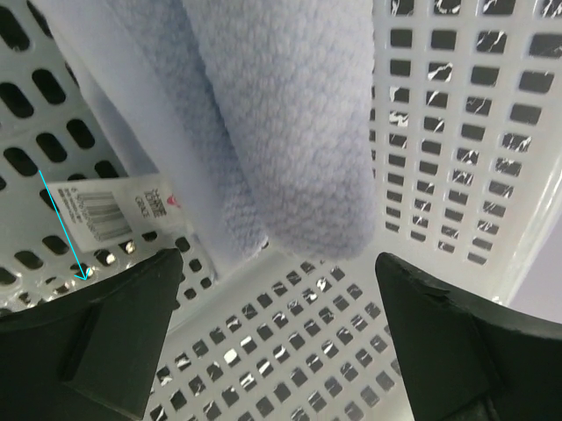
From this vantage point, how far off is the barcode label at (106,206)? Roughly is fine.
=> 12 centimeters.
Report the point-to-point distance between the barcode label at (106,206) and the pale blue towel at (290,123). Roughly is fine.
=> 7 centimeters.
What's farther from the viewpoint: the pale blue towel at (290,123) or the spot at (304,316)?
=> The spot at (304,316).
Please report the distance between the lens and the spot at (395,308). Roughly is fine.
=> 12 centimeters.
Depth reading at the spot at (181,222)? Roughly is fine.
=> 14 centimeters.
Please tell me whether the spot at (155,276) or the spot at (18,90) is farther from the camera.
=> The spot at (155,276).
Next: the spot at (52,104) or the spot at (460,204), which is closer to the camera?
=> The spot at (52,104).
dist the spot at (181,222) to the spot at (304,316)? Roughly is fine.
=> 9 centimeters.
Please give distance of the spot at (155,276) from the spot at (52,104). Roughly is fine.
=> 6 centimeters.
